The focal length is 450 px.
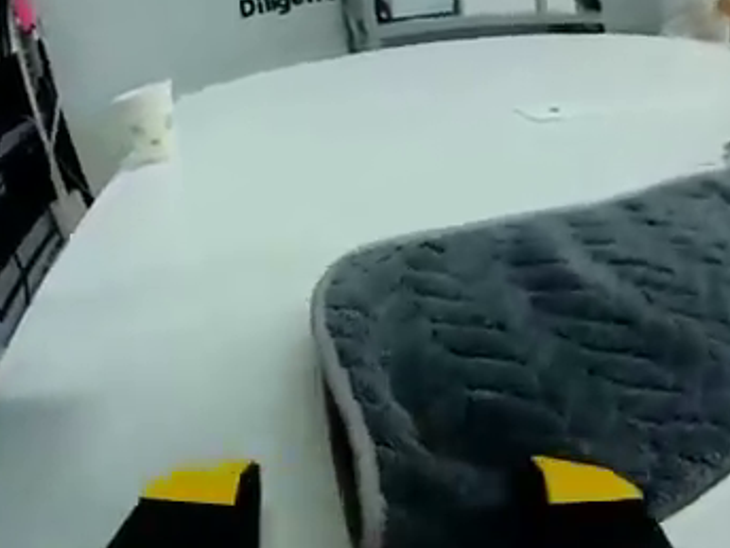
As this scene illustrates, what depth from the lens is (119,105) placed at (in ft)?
1.41

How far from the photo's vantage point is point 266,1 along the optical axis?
7.015 ft

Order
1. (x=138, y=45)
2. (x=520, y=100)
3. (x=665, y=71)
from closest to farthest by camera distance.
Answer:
(x=520, y=100) < (x=665, y=71) < (x=138, y=45)

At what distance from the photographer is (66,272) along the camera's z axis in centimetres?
29.9

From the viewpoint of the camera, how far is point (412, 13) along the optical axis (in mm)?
2032

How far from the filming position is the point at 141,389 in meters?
0.19

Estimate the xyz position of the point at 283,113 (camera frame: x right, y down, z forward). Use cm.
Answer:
(-10.6, -20.4, 54.4)

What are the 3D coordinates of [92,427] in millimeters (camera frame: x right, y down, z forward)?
(-127, 71, 173)

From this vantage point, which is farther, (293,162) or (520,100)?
(520,100)

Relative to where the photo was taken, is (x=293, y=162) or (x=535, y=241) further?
(x=293, y=162)

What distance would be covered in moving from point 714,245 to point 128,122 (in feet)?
1.79

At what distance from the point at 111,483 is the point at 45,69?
2489mm

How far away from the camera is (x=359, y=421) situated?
13.1cm

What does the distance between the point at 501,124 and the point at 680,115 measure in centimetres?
22.5

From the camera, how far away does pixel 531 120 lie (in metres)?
0.40

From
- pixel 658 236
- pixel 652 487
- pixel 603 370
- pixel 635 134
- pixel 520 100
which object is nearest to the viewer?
pixel 652 487

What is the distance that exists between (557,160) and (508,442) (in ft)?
0.84

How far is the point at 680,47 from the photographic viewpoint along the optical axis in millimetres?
810

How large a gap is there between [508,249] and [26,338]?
0.997 ft

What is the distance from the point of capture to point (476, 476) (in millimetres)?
121

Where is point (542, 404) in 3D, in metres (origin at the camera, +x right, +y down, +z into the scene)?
(0.061, 0.046, 0.144)

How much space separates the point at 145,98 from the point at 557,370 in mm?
479

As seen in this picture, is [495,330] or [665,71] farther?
[665,71]
